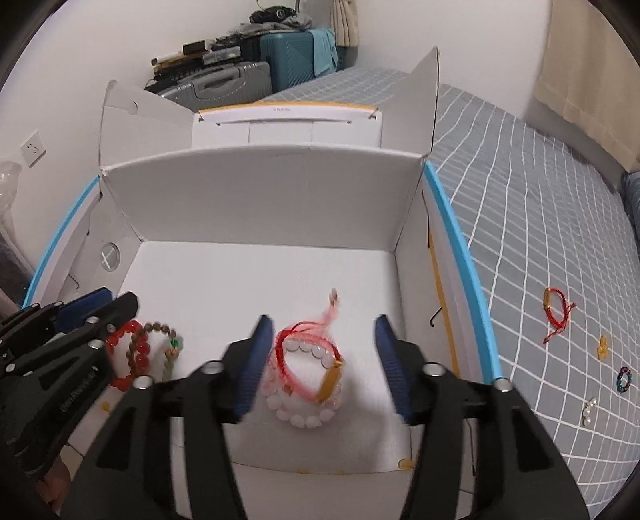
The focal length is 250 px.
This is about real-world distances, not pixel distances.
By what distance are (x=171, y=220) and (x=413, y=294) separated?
0.263 meters

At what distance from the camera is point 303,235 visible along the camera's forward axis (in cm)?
25.5

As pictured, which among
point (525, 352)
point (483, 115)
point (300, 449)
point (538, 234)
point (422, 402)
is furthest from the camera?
point (483, 115)

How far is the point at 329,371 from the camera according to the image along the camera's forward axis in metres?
0.180

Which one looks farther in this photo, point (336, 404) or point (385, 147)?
point (385, 147)

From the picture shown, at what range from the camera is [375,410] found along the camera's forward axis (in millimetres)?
172

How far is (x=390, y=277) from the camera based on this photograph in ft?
0.816

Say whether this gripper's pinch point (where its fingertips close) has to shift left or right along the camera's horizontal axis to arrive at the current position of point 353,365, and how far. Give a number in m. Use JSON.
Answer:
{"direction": "right", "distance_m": 0.021}

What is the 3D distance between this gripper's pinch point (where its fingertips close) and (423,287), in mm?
88

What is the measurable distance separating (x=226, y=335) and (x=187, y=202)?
138 mm

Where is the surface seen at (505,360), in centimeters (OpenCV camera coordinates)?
(18.3, 10.2, 18.9)

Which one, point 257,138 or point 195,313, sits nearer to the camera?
point 195,313

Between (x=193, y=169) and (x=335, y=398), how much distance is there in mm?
231

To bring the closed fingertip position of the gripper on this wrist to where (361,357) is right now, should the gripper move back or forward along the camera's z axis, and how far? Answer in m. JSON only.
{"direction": "forward", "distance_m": 0.071}

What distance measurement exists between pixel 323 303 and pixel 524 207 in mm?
457

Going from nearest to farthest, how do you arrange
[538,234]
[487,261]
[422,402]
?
[422,402] → [487,261] → [538,234]

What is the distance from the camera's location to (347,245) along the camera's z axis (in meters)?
0.264

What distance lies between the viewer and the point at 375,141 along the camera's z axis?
14.94 inches

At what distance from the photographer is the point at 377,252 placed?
10.51 inches

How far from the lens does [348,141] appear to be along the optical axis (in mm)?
380

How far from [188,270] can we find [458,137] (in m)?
0.703

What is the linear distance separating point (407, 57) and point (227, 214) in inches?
44.86

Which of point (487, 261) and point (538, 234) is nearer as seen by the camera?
point (487, 261)

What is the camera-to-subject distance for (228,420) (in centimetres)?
6.1

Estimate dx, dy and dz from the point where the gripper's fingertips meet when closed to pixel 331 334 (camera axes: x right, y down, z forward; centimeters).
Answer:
(0.3, 2.9, 8.3)

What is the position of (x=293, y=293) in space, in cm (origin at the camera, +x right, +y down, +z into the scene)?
(-3.2, 3.2, 23.4)

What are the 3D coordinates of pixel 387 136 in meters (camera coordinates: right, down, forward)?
(0.091, -0.186, 0.328)
